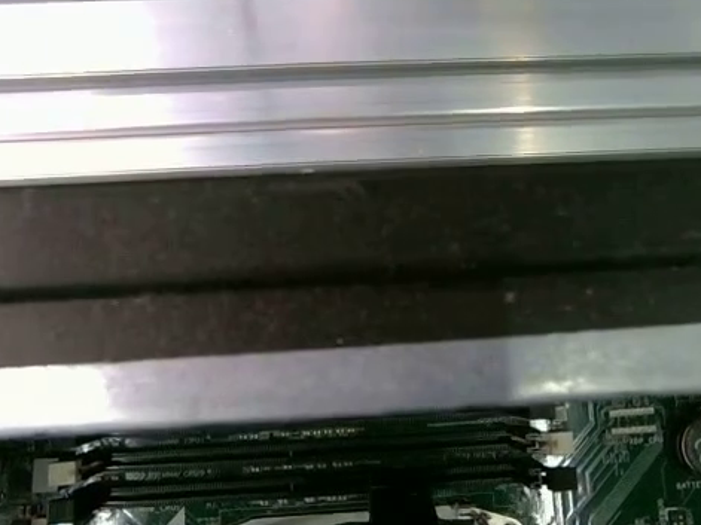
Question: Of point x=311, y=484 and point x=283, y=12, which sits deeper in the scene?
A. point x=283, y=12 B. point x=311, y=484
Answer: A

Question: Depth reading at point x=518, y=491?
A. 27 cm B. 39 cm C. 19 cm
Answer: C

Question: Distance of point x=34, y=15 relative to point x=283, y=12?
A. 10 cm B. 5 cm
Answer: A

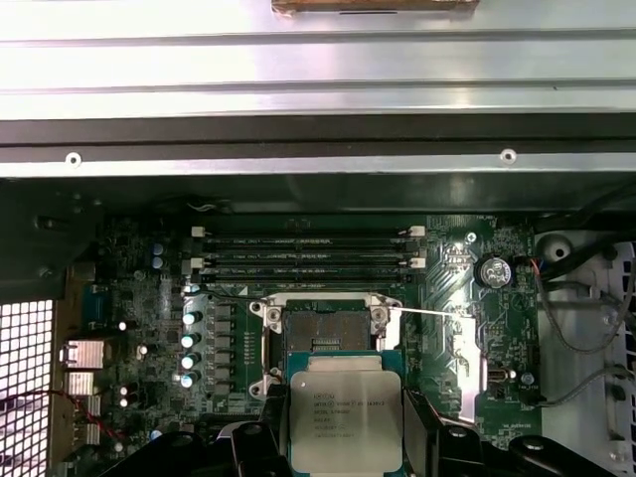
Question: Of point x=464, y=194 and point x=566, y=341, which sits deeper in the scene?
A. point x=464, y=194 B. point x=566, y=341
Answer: B

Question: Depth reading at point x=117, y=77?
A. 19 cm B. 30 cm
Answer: B

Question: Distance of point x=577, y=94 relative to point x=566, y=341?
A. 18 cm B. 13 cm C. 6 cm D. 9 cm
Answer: A

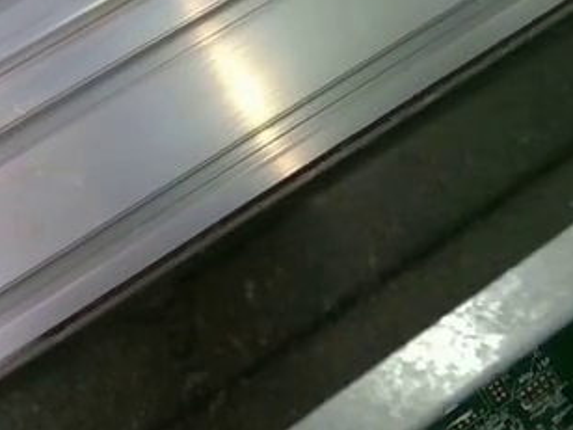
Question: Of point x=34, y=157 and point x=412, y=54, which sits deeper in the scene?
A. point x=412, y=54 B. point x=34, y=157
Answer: A

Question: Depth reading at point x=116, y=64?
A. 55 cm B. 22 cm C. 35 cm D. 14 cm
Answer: B

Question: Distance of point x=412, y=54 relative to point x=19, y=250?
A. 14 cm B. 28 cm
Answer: A

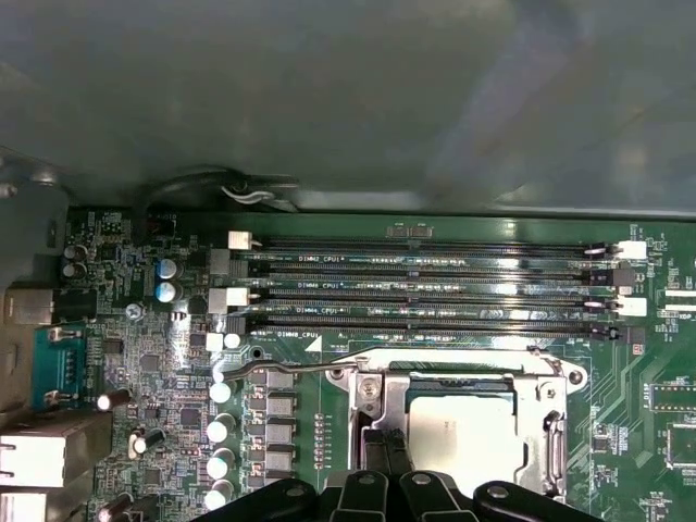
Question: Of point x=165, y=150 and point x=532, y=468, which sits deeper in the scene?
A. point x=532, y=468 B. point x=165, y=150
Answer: A

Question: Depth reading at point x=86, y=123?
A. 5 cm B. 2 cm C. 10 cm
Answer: C

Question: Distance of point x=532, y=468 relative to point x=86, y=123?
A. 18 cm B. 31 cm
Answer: A

